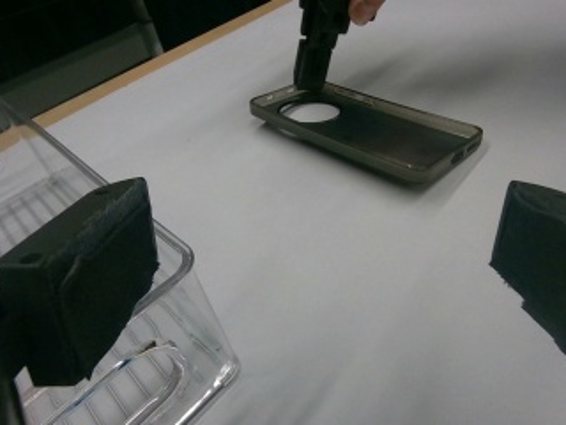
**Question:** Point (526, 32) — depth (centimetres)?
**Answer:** Roughly 38.1 cm.

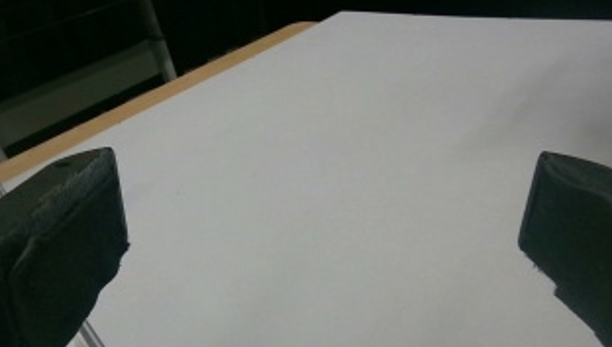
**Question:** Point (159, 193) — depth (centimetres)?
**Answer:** Roughly 32.6 cm.

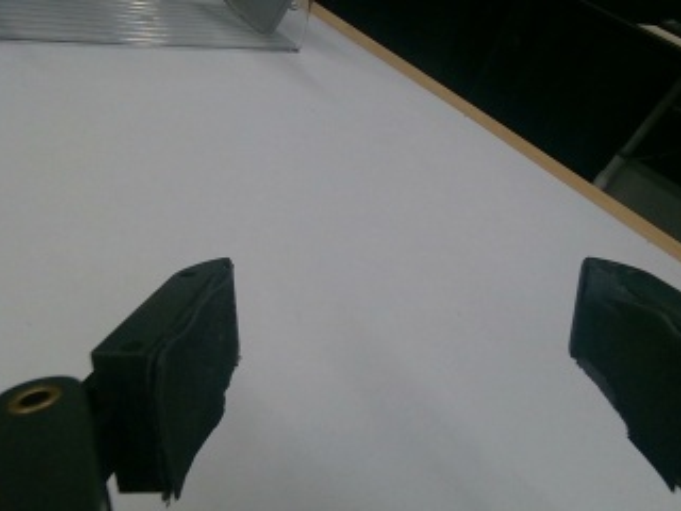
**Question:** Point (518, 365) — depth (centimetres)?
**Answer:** Roughly 22.2 cm.

